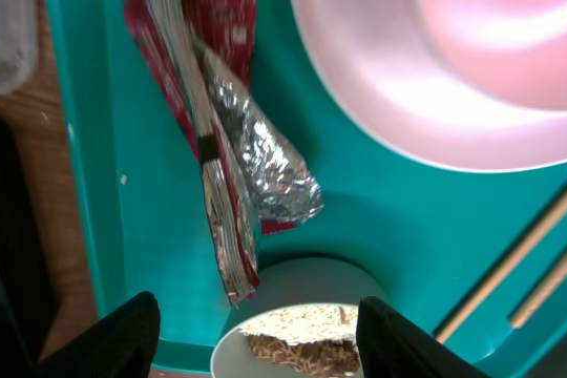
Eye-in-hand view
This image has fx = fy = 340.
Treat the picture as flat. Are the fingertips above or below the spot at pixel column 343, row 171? Below.
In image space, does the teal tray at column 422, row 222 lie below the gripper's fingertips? No.
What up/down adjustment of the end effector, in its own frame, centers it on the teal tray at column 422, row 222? Down by 29 mm.
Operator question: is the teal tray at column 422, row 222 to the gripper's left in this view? No.
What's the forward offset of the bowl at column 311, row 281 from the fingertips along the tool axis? 73 mm.
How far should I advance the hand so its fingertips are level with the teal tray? 94 mm.
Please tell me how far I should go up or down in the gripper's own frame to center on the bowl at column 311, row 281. Down by 54 mm.
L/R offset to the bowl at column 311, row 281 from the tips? Right by 29 mm.
